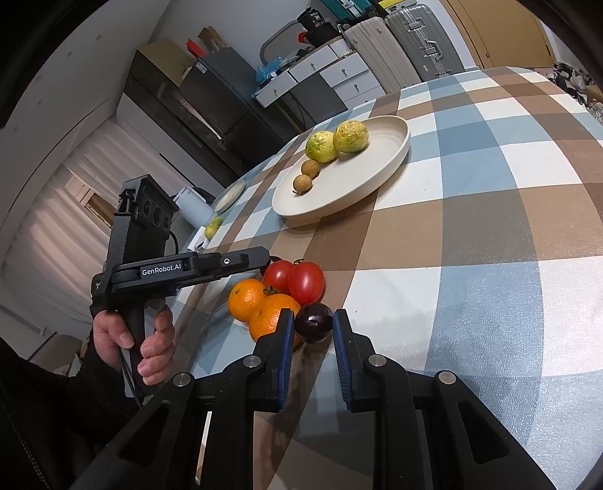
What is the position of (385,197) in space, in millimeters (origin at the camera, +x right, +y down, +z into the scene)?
(72, -62, 213)

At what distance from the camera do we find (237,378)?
6.5 centimetres

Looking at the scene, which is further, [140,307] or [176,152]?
[176,152]

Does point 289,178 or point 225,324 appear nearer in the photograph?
point 225,324

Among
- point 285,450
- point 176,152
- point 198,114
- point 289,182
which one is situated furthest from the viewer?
point 176,152

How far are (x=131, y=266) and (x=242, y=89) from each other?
2.645 metres

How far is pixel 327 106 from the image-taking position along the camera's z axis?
7.742 feet

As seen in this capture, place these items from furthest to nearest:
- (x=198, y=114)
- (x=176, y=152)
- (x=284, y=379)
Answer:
1. (x=176, y=152)
2. (x=198, y=114)
3. (x=284, y=379)

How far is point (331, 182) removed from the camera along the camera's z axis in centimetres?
29.5

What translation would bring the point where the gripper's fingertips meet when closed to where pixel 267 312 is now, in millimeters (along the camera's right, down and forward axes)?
(-34, 1, 33)

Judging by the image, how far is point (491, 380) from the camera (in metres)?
0.079

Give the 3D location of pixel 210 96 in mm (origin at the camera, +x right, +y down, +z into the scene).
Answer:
(-1164, -1869, 1956)

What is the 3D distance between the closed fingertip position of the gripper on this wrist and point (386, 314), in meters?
0.049

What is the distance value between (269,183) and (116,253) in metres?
0.392

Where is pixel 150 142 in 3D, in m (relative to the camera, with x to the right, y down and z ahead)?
(-2.538, -1.853, 2.620)

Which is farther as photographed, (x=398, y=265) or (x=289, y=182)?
(x=289, y=182)

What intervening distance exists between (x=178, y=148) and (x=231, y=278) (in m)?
3.742

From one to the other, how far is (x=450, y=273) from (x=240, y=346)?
7.87 inches

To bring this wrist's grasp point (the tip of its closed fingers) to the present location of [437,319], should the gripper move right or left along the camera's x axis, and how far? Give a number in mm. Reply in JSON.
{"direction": "right", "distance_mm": 72}

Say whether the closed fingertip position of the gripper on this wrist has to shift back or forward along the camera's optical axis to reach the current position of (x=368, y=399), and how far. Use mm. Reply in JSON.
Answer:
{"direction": "back", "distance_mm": 67}

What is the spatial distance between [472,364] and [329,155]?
31.6 cm

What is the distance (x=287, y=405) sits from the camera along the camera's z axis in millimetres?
143

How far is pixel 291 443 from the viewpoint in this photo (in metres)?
0.120

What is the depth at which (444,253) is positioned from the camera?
0.140 metres

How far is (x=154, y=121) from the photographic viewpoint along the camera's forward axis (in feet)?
8.158

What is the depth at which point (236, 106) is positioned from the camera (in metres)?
2.024

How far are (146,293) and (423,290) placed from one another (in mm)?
219
